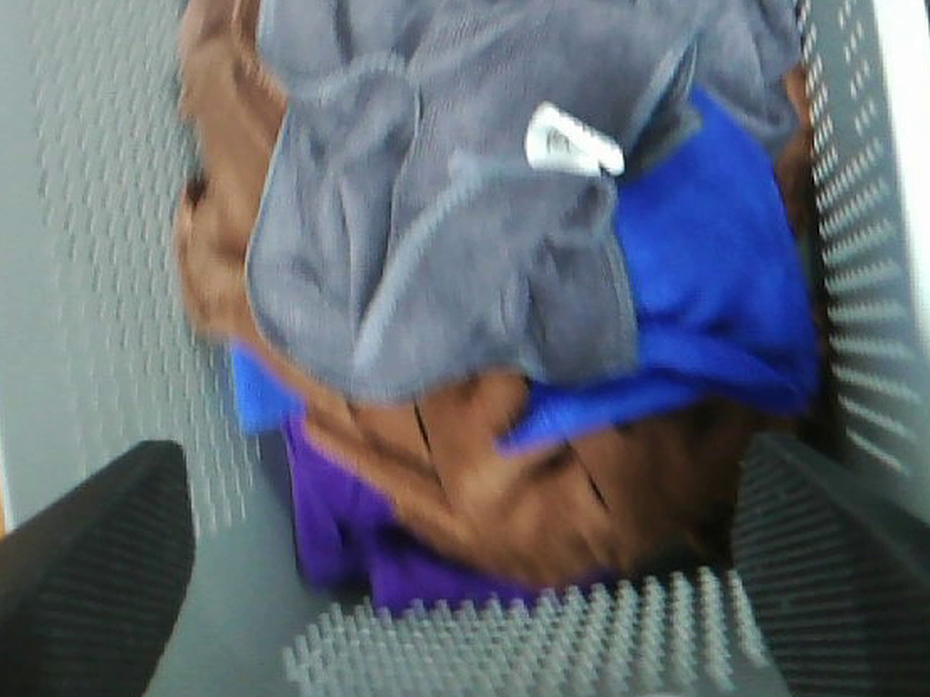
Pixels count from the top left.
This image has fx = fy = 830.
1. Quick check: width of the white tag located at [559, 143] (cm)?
The white tag located at [559, 143] measures 1.5 cm across.
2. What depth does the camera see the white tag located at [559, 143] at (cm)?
Measured from the camera, the white tag located at [559, 143] is 24.3 cm away.
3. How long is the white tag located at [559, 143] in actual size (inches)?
In real life, the white tag located at [559, 143] is about 1.1 in long.
